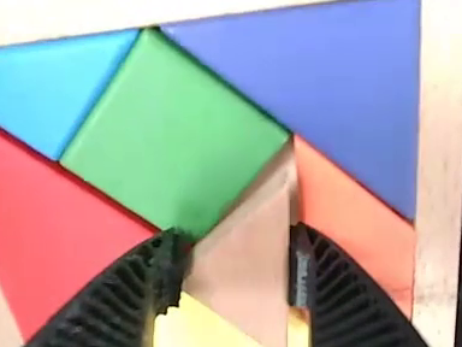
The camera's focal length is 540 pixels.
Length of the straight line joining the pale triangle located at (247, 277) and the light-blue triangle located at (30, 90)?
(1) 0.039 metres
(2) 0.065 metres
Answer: 2
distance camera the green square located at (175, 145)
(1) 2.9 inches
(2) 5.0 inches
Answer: 2
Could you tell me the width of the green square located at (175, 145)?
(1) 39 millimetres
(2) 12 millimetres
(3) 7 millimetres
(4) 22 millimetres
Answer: 1
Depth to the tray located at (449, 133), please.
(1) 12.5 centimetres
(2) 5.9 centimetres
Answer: 1
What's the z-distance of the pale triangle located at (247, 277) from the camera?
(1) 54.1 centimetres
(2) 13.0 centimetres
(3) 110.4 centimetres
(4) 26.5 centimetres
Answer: 2
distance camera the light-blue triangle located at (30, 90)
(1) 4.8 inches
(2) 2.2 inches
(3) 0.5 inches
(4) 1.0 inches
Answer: 1
